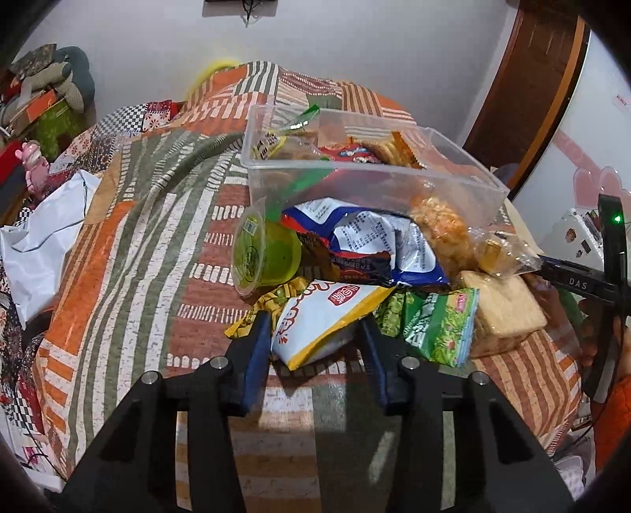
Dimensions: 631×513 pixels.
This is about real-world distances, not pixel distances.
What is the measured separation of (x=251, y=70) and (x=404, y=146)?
23.92 inches

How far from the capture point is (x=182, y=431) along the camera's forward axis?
0.087m

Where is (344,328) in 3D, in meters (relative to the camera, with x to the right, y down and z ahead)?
(0.012, 0.033, 0.104)

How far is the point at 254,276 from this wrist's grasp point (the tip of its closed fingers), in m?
0.046

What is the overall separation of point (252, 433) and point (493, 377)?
0.155 meters

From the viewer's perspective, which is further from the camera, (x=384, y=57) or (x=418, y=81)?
(x=418, y=81)

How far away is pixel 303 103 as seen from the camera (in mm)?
496

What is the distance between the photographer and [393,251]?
132 millimetres

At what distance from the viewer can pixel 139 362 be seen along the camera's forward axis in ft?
0.361

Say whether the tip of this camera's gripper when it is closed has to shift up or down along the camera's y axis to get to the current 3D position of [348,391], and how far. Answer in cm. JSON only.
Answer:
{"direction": "down", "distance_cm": 3.8}

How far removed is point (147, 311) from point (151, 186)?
0.483ft

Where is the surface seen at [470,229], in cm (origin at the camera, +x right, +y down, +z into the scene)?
(10.6, -1.8, 14.2)

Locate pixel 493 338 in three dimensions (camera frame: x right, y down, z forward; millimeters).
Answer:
(106, 50, 110)

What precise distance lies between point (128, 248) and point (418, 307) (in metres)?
0.245

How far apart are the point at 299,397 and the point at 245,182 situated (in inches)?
8.28

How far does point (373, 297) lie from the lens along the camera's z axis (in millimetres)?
107

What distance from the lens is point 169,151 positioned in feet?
0.764

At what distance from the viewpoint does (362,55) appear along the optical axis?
3.803 feet

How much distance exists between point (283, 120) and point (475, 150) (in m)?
2.276

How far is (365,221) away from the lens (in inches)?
5.26

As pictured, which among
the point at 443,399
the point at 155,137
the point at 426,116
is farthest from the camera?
the point at 426,116

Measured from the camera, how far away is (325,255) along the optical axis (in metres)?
0.137

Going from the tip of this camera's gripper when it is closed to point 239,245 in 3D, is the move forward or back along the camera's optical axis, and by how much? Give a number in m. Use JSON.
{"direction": "forward", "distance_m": 0.027}

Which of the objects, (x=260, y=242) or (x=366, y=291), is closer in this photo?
(x=366, y=291)

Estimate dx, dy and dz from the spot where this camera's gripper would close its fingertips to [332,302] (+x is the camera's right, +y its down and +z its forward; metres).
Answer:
(0.007, -0.013, -0.023)

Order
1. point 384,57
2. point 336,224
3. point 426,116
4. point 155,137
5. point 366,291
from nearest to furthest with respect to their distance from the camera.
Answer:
point 366,291
point 336,224
point 155,137
point 384,57
point 426,116

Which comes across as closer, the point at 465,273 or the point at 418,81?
the point at 465,273
